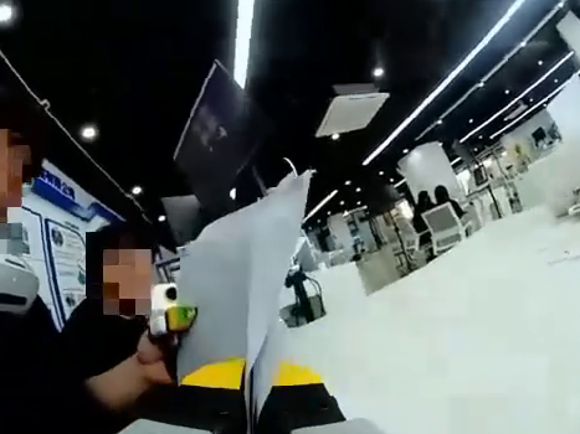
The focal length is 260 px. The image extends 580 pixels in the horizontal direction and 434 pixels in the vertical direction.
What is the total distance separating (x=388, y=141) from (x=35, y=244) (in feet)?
18.039

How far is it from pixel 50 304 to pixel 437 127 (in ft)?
22.609

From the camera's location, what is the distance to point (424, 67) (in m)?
3.053

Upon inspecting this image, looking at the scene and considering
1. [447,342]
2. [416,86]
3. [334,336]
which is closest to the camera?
[447,342]

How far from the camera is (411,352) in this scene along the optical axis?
26.3cm

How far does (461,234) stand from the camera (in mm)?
2497

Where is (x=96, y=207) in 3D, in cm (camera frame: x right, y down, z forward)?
(-241.9, -17.3, 264.7)

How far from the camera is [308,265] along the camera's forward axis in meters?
3.756

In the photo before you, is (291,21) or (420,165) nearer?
(291,21)

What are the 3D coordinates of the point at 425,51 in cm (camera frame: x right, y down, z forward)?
(194.8, -229.1, 271.3)

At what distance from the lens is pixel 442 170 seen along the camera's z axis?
5.486 meters

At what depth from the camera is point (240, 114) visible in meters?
0.779

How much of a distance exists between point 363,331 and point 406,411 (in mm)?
258

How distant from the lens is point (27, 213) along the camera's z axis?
1202 mm

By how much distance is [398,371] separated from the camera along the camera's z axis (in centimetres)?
23.5

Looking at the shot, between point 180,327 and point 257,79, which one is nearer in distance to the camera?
point 180,327

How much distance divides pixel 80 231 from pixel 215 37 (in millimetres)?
2332

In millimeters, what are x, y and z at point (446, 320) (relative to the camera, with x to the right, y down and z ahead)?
(228, 137, 302)

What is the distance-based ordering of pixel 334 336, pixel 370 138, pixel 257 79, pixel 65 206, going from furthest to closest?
pixel 370 138 → pixel 257 79 → pixel 65 206 → pixel 334 336

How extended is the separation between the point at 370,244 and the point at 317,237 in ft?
3.733

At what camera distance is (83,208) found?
2.269 meters

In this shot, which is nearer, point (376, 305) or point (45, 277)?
point (376, 305)

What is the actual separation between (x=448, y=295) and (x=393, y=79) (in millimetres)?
3798
